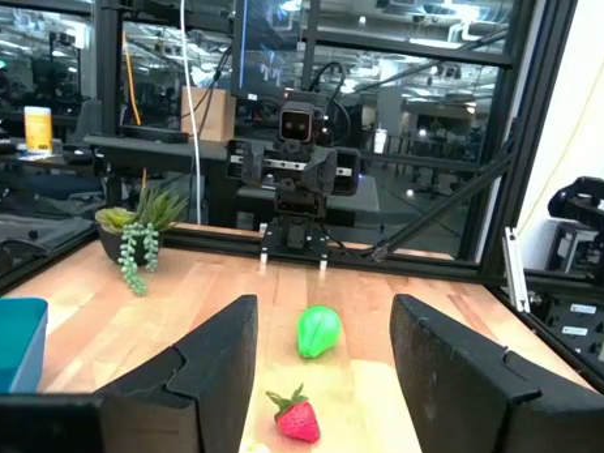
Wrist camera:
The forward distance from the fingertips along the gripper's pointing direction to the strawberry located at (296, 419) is 17cm.
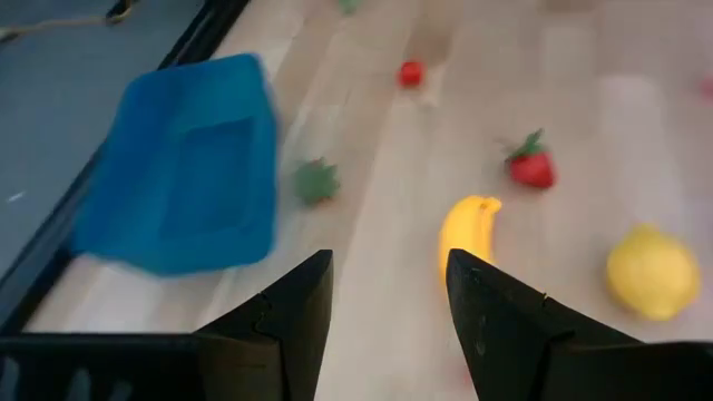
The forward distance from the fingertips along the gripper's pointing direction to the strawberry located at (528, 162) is 17cm.
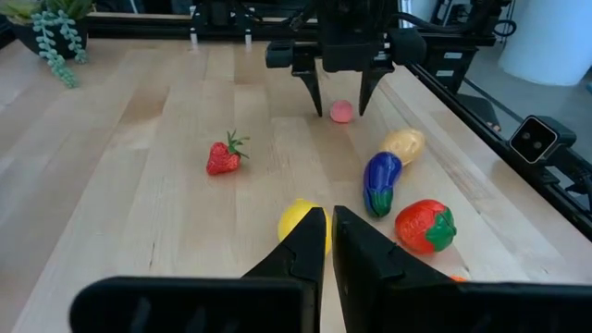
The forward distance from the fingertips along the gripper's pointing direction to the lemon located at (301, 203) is 12cm.
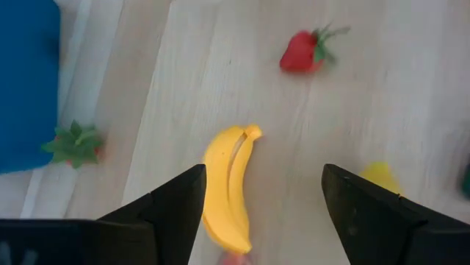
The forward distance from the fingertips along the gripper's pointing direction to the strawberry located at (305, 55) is 9cm.
